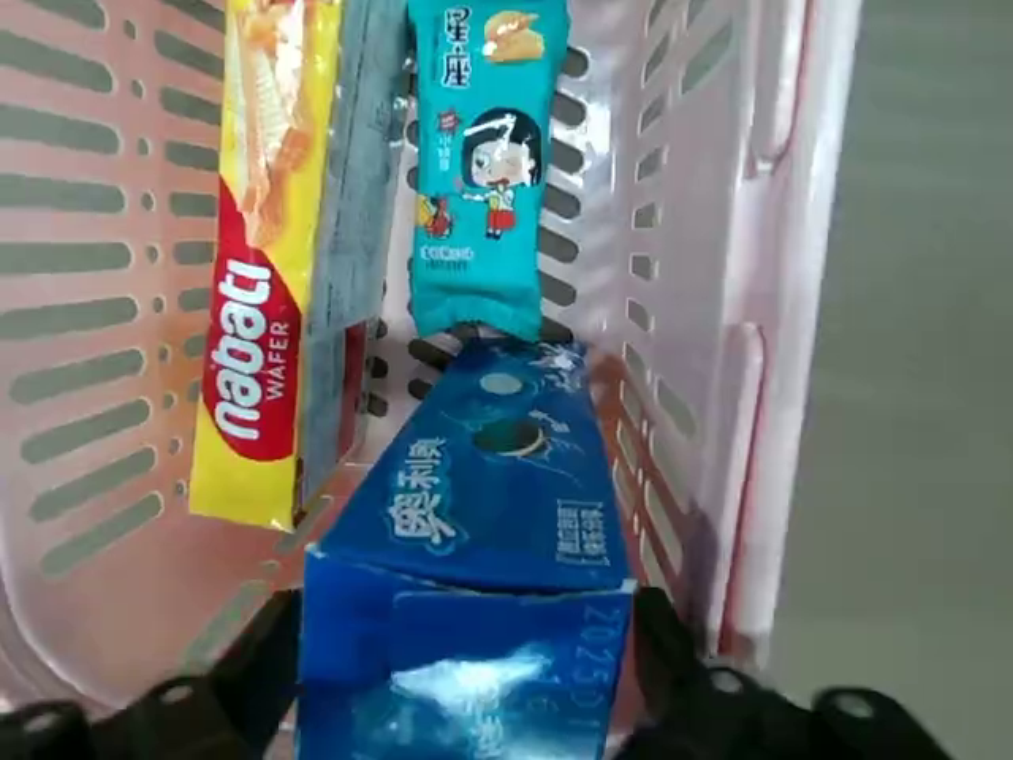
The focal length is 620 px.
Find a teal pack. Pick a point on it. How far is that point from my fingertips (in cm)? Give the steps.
Where the fingertips would meet: pixel (475, 597), depth ~ 15.6 cm
Teal pack: pixel (480, 236), depth ~ 22.6 cm
Forward = object depth - fingertip depth = 22.6 - 15.6 = 7.0 cm
Right of the fingertips ~ -0.2 cm
Down from the fingertips ~ -10.9 cm
Distance = sqrt(forward**2 + right**2 + down**2) = sqrt(7.0**2 + (-0.2)**2 + (-10.9)**2) = 13.0 cm
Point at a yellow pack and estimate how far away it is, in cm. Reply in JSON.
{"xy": [255, 341], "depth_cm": 18.0}
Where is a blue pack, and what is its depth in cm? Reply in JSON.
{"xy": [458, 681], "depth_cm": 10.2}
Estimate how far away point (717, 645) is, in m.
0.130
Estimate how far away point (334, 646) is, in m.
0.103
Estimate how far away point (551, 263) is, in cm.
26.1
